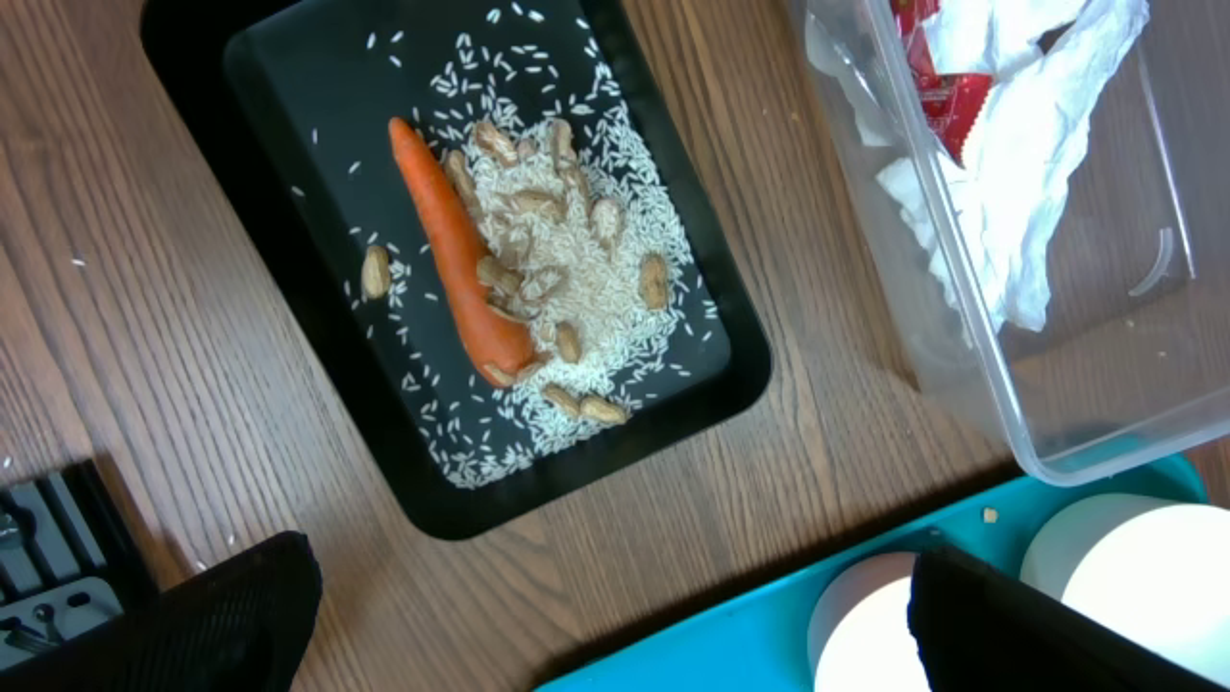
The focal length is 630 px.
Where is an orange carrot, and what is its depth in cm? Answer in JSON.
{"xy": [496, 343], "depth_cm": 30.4}
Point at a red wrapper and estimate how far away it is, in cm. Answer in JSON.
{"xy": [950, 93], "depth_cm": 26.3}
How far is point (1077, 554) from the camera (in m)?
0.311
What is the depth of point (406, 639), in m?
0.347
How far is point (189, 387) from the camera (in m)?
0.320
